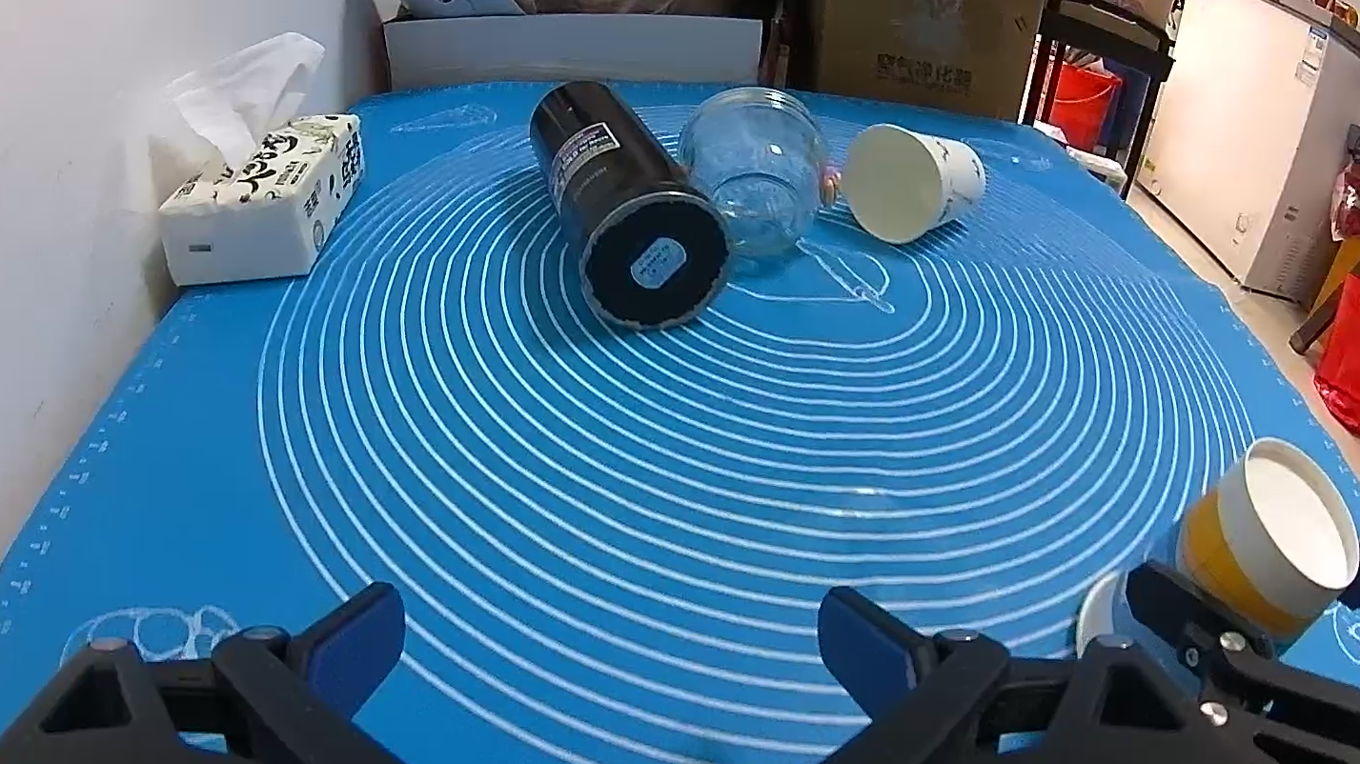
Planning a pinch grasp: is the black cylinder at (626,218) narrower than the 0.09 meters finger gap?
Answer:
yes
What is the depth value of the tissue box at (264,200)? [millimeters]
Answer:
321 millimeters
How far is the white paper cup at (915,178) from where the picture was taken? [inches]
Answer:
14.0 inches
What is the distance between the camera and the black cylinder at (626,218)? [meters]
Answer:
0.279 meters
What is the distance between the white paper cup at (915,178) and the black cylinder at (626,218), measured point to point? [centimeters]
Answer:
18.8 centimeters
